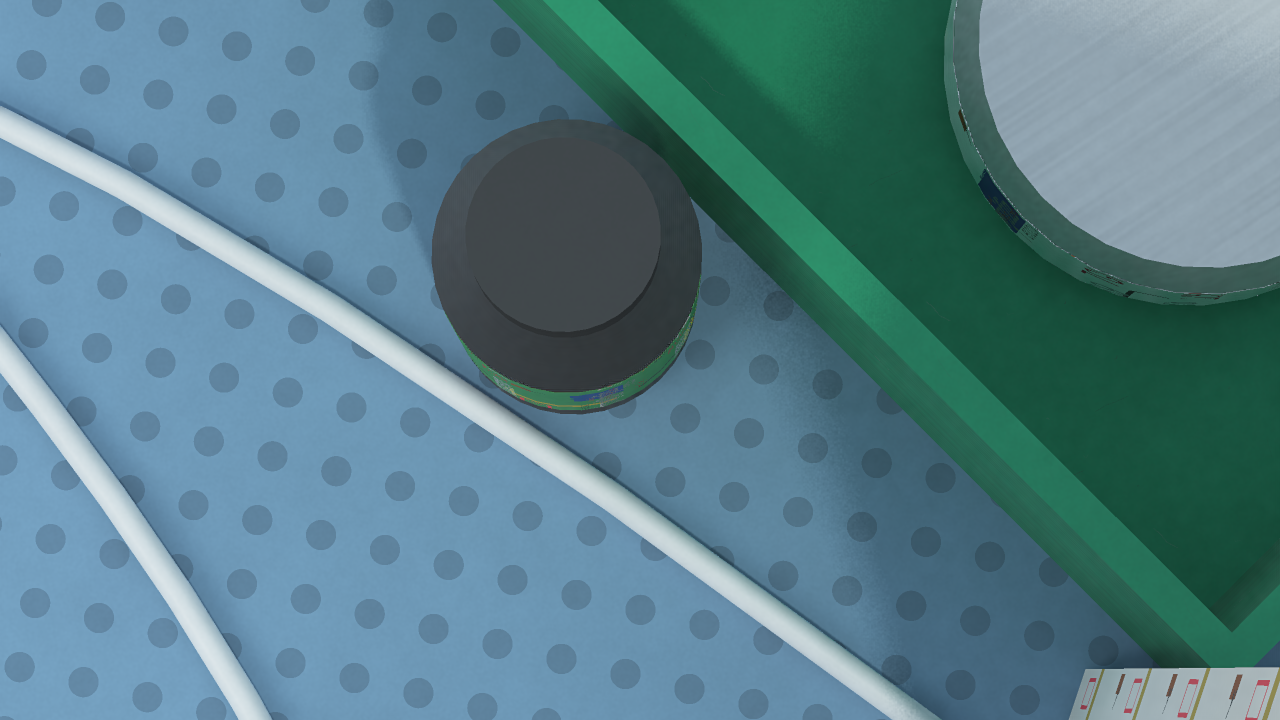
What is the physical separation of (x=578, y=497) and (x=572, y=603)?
0.019m

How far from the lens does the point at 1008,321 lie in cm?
84.1

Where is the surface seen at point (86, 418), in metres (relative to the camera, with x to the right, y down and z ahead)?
(-0.097, 0.010, 0.844)

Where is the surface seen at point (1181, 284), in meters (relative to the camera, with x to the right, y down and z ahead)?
(0.091, -0.013, 0.810)

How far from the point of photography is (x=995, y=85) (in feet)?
2.654

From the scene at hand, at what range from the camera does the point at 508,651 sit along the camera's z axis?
0.841 m

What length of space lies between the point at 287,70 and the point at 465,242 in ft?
0.346

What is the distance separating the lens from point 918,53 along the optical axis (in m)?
0.845

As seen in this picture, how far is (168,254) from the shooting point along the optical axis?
845mm

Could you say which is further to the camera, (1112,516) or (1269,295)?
(1269,295)

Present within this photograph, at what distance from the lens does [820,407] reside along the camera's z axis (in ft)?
2.767

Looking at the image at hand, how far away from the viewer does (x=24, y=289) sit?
84.5 cm

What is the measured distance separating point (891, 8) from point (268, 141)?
0.369ft

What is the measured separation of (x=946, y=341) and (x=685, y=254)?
0.305 feet

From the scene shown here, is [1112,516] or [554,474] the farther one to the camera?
[554,474]

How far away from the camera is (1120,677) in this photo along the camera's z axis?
77.3cm

